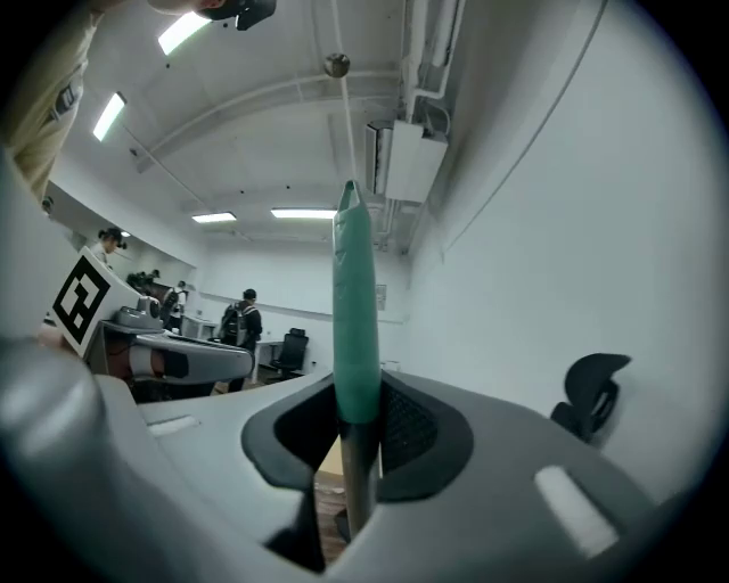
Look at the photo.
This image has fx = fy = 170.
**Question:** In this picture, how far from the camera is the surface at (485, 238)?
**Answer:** Depth: 0.976 m.

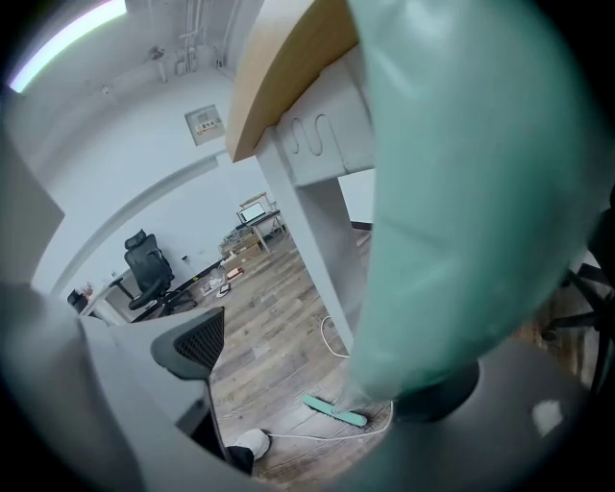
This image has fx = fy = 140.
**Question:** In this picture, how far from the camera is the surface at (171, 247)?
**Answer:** Depth: 1.552 m.

